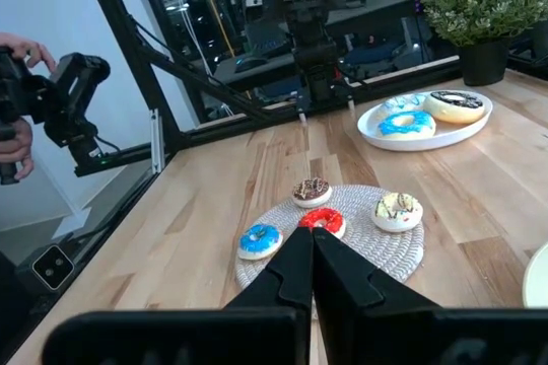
Input: Turn the image a quarter turn anticlockwise: which of the blue donut near x=422, y=120 or the red donut near x=325, y=217 is then nearer the right-hand edge?
Output: the red donut
Input: If a tool sweeps the blue donut near x=422, y=120 leftward in the camera image, does the blue donut near x=422, y=120 get closer to the red donut near x=325, y=217?
Output: yes
Input: Which appears later when sweeping across the photo from left to right, the red donut near x=325, y=217 or the blue donut near x=422, y=120?
Output: the blue donut
Input: Seen through the front of a slide of this image, which side holds the white plate near x=452, y=133, left or right?
Output: right
